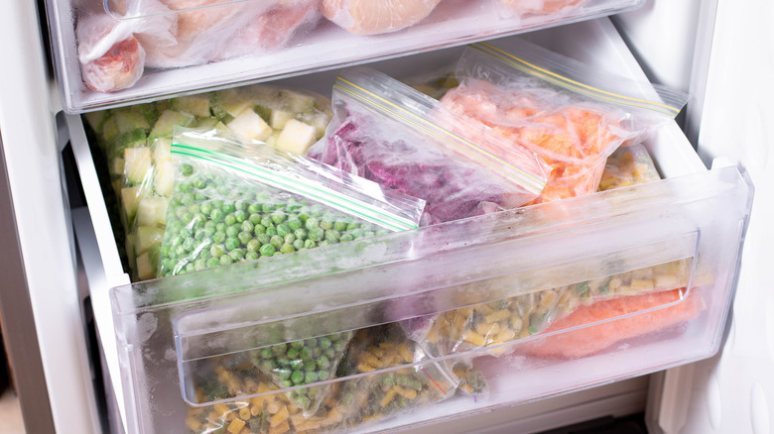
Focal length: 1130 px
<question>I wonder which is bigger, the frozen food bag seen at column 553, row 311 or the diced zucchini seen at column 250, row 126.</question>
<answer>frozen food bag</answer>
<question>What's the range from the camera to the diced zucchini seen at column 250, row 126 (cm)? Just the number.</question>
<answer>79.7</answer>
<question>How far back from the lens is the frozen food bag seen at column 553, row 311 (cm)? Just the number.</question>
<answer>74.8</answer>
<question>Give me the range from the camera to the bag of orange carrot strip seen at column 558, row 109. [cm] Just the number.</question>
<answer>81.0</answer>
<question>Planning a pinch grasp: is the bag of orange carrot strip seen at column 558, row 109 narrower than the 30 cm finger gap? Reply YES or NO.</question>
<answer>YES.</answer>
